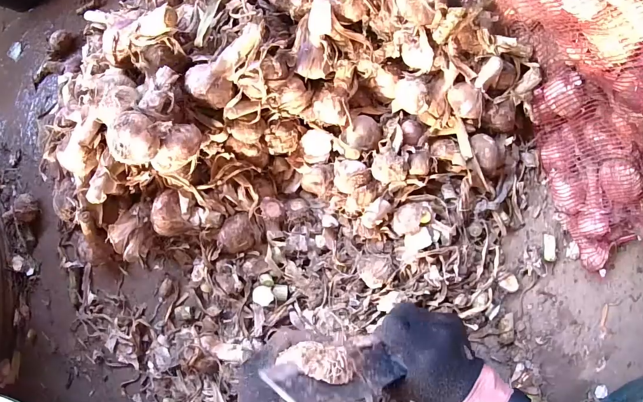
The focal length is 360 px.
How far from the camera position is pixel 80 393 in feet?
1.571

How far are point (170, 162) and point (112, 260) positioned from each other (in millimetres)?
260

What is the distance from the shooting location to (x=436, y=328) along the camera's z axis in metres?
0.266

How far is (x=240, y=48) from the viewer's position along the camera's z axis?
1.143 feet

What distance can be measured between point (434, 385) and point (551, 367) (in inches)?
13.70

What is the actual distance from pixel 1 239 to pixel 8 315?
5.79 inches

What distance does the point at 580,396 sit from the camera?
0.435m

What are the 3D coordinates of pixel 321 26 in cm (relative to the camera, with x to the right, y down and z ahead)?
(0.4, -19.9, 37.7)

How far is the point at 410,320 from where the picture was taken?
0.921ft

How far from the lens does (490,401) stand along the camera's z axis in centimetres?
25.9

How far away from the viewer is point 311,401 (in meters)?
0.199

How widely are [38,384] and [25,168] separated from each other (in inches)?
16.86

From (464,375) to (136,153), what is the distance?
1.171 feet

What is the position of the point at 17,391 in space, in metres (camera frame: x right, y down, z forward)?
(-0.651, 0.372, 0.487)

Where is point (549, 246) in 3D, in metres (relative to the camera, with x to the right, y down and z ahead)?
(0.330, 0.049, 0.448)

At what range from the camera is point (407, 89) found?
409 mm

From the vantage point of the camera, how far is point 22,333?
492 millimetres
